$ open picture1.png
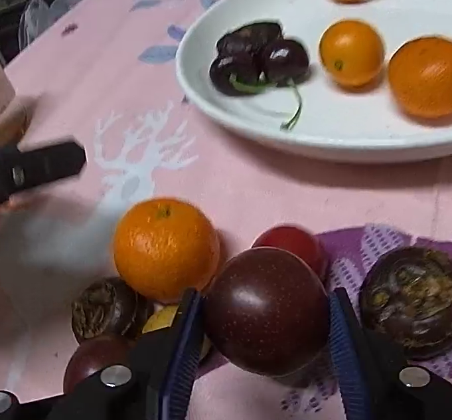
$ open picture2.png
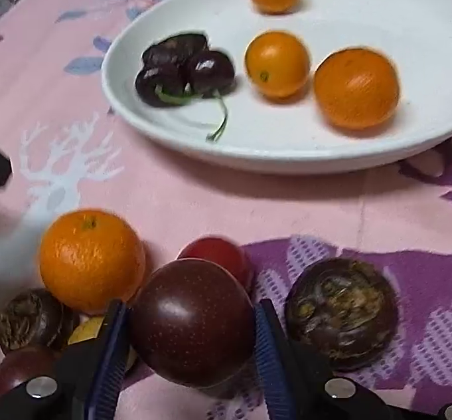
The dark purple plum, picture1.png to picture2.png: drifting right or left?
Left
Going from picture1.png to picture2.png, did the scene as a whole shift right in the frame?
No
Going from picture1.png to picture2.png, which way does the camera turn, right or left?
Right
